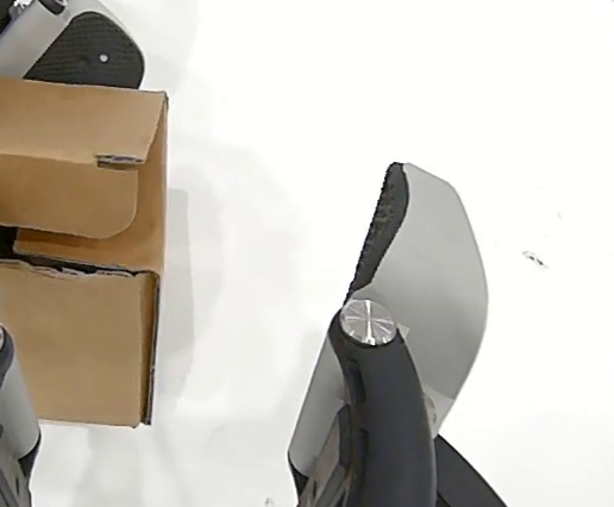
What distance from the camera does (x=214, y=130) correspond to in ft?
0.865

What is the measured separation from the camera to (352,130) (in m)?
0.282

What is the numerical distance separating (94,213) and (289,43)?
184 millimetres

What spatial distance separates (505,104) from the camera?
1.006ft

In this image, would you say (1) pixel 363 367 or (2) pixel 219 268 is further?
(2) pixel 219 268

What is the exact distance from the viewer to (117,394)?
0.188 meters

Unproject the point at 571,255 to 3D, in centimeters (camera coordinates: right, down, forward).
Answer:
(12.3, 0.1, 29.6)

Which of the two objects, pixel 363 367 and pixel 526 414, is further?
pixel 526 414

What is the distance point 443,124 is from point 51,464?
0.235m

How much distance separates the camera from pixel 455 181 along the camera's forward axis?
289mm

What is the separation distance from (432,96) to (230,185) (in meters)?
0.116

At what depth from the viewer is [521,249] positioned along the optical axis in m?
0.290

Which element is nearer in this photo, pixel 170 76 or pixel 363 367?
pixel 363 367

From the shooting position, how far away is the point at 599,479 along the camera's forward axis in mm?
275

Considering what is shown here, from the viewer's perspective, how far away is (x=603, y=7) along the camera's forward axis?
339 millimetres

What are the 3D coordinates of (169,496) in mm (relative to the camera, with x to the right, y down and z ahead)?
(-56, 96, 228)
